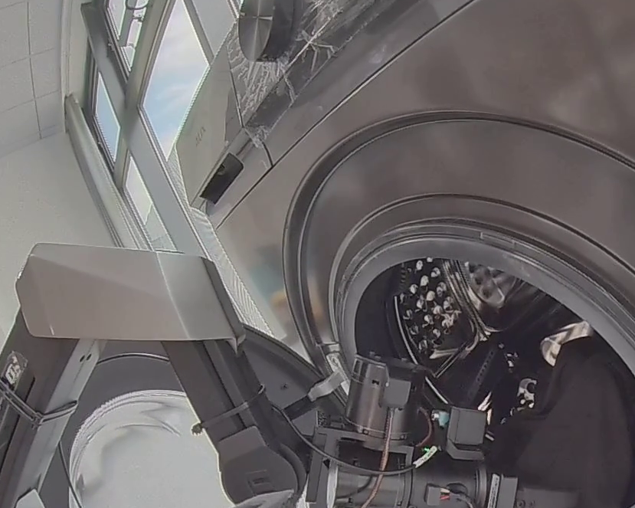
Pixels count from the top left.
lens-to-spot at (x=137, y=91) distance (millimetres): 2506
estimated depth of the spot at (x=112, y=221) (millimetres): 3605
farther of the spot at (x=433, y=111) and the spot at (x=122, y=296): spot at (x=122, y=296)
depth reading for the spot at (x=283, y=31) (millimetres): 252
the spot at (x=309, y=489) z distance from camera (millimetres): 270
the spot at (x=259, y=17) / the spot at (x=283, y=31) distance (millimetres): 23
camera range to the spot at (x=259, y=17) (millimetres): 259
